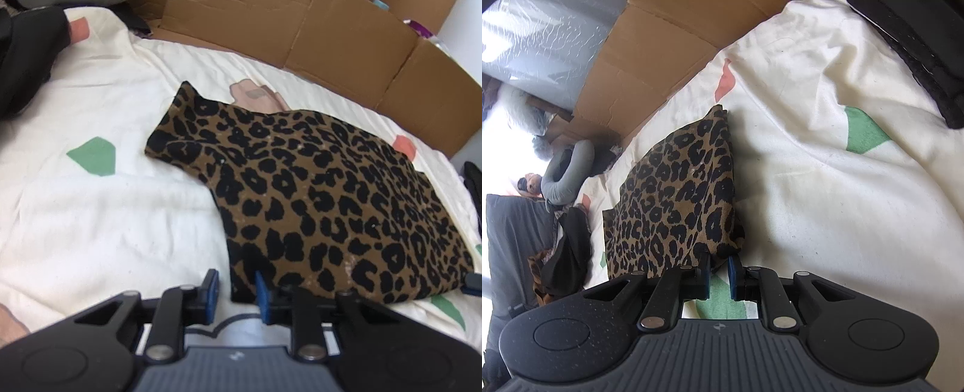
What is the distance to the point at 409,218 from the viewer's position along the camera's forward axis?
0.743 ft

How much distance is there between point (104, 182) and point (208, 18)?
0.468 m

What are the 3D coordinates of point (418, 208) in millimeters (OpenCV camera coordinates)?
(209, 11, 253)

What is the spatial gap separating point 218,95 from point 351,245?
229 millimetres

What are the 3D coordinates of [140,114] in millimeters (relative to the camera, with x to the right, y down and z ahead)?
(-101, -84, 242)

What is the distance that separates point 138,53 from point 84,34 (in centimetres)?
9.5

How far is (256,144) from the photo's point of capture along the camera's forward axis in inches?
9.43

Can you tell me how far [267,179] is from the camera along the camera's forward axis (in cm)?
20.1

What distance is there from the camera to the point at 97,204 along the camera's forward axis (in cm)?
16.9

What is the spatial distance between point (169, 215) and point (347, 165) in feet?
0.538

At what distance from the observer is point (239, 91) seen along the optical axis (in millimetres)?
325

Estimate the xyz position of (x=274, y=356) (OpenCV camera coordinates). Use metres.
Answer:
(0.009, 0.040, 0.056)

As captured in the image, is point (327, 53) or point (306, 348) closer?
point (306, 348)

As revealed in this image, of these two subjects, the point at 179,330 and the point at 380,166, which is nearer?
the point at 179,330

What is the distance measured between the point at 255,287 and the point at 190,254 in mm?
48

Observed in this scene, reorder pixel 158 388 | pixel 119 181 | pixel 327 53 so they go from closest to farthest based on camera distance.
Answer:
pixel 158 388 → pixel 119 181 → pixel 327 53

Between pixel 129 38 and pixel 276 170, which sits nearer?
pixel 276 170

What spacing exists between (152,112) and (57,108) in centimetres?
11.0

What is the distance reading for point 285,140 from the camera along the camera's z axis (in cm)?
24.0

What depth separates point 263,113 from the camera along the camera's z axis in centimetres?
28.5

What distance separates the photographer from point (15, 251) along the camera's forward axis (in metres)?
0.125

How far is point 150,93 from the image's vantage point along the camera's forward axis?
0.874ft

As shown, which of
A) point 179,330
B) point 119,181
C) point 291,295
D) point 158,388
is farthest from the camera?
point 119,181
